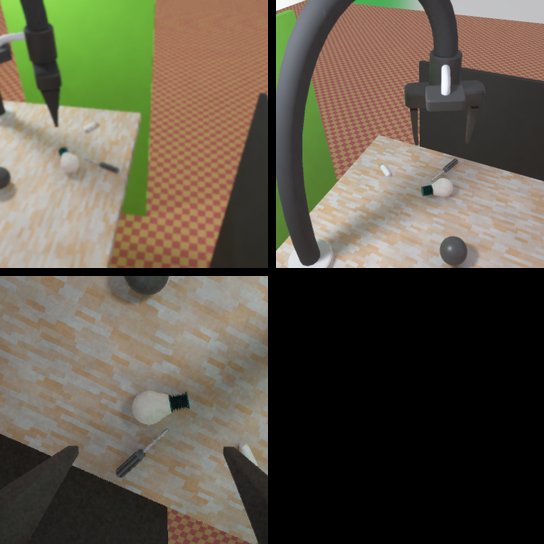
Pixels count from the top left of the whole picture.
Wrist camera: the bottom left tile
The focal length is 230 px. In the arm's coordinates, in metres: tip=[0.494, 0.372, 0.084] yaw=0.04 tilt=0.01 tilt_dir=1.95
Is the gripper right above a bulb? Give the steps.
Bulb: at (156, 406)
Where the gripper would land: (157, 398)
Offset right in the image: about 0.000 m
Offset up in the image: about -0.009 m
Image right, in the arm's axes = (cos(yaw), sin(yaw)) = (cos(0.04), sin(0.04)) = (0.999, 0.040)
Image up, in the arm's axes = (-sin(yaw), cos(yaw)) = (-0.040, 0.999)
Move = offset right * image right + offset up * image up = 0.000 * (0.999, 0.040) + (-0.009) * (-0.040, 0.999) = (0.000, -0.009) m
New position = tip + move = (0.494, 0.372) + (0.000, -0.009) = (0.494, 0.363) m
Distance to move = sqrt(0.000^2 + (-0.009)^2) = 0.009 m
Lined up (within 0.02 m)? 0.009 < 0.02, so yes
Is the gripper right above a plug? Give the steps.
Plug: at (247, 452)
Where the gripper would land: (157, 398)
Offset right in the image: about 0.136 m
Offset up in the image: about -0.089 m
Image right, in the arm's axes = (cos(yaw), sin(yaw)) = (cos(0.04), sin(0.04)) = (0.999, 0.040)
Image up, in the arm's axes = (-sin(yaw), cos(yaw)) = (-0.040, 0.999)
Move = offset right * image right + offset up * image up = 0.136 * (0.999, 0.040) + (-0.089) * (-0.040, 0.999) = (0.139, -0.083) m
New position = tip + move = (0.494, 0.372) + (0.139, -0.083) = (0.633, 0.289) m
Distance to move = sqrt(0.139^2 + (-0.083)^2) = 0.162 m
Lined up (within 0.02 m)? 0.162 >= 0.02, so no
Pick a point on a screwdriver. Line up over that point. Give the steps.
Screwdriver: at (135, 458)
Where the gripper would land: (157, 398)
Offset right in the image: about -0.033 m
Offset up in the image: about -0.101 m
Image right, in the arm's axes = (cos(yaw), sin(yaw)) = (cos(0.04), sin(0.04)) = (0.999, 0.040)
Image up, in the arm's axes = (-sin(yaw), cos(yaw)) = (-0.040, 0.999)
Move = offset right * image right + offset up * image up = -0.033 * (0.999, 0.040) + (-0.101) * (-0.040, 0.999) = (-0.029, -0.102) m
New position = tip + move = (0.494, 0.372) + (-0.029, -0.102) = (0.465, 0.270) m
Distance to move = sqrt((-0.029)^2 + (-0.102)^2) = 0.106 m
Lined up already (within 0.02 m)? 0.106 >= 0.02, so no
